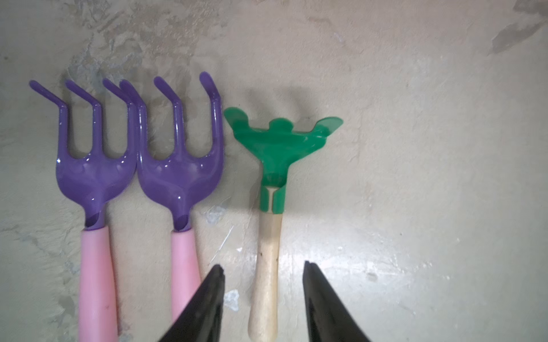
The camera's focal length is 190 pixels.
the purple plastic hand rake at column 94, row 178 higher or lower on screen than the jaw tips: higher
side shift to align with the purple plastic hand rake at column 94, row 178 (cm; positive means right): -14
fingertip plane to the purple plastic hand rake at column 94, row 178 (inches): 3
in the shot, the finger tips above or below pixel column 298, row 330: above
